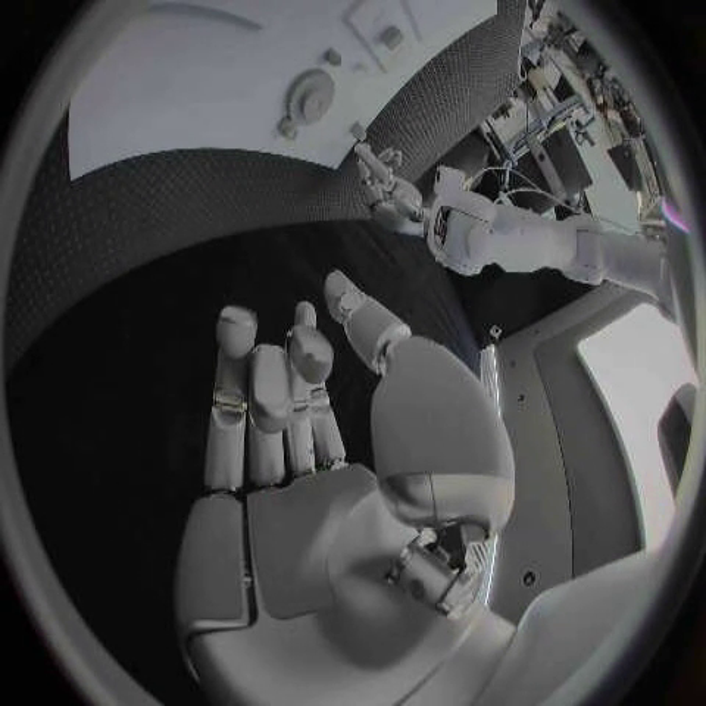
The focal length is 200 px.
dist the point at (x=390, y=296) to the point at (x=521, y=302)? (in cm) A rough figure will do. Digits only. 268
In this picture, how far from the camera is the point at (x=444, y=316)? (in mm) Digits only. 2347
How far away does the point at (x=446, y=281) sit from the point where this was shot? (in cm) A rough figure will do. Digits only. 255
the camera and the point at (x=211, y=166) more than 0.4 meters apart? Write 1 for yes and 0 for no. 0
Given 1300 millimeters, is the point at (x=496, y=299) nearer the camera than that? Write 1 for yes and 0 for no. 0
